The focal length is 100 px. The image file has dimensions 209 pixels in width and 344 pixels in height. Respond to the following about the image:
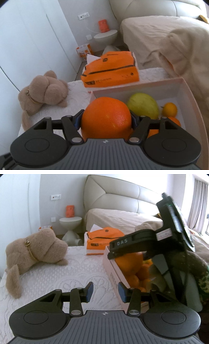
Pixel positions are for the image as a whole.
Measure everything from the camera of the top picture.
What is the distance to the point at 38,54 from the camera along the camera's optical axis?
68.4 cm

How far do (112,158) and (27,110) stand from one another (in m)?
0.354

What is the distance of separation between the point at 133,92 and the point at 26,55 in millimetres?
830

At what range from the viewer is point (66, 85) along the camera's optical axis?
1.042 feet

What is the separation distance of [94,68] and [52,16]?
4.140ft

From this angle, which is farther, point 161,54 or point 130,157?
point 161,54

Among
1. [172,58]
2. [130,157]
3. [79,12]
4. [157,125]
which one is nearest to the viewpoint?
[130,157]

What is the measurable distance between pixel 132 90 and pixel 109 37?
1172 mm

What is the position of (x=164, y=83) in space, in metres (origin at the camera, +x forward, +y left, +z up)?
(0.169, -0.114, 0.012)

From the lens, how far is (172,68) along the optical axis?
0.205 meters

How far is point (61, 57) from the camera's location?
1.037 metres

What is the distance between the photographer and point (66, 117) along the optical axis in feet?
0.299

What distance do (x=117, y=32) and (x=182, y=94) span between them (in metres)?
1.254

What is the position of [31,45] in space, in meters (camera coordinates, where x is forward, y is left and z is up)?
(0.592, 0.651, 0.387)

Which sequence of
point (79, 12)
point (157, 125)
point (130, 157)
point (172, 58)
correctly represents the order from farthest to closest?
1. point (79, 12)
2. point (172, 58)
3. point (157, 125)
4. point (130, 157)

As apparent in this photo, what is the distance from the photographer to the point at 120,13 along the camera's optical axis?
0.937 m

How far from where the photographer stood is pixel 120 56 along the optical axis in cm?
23.2

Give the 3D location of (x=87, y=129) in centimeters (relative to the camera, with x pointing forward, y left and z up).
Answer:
(9.3, 1.9, -4.0)

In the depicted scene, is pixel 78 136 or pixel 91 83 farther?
pixel 91 83

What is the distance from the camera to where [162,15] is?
837mm

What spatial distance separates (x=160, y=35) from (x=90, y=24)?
4.028 feet

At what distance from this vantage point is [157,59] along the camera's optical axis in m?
0.321

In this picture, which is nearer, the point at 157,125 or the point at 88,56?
the point at 157,125
